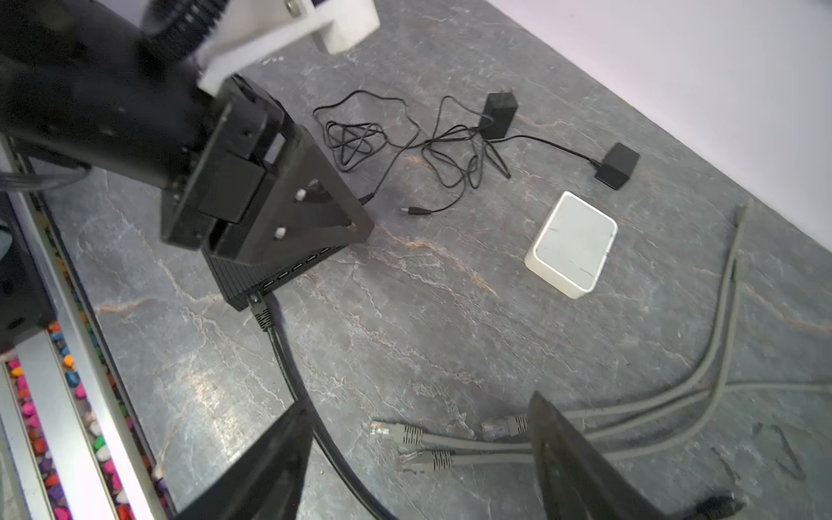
how far away is the black switch from the gripper's fingertips in x, y and z? use centimeters and camera axes x right, y up, z backward, measuring from the fingertips. -> -12.6, 2.8, -18.7
Estimate the plug's position minus the fingertip point, component-wise along the camera axes x right, y up, z backward, in centimeters. -> -14.0, 0.0, -16.3
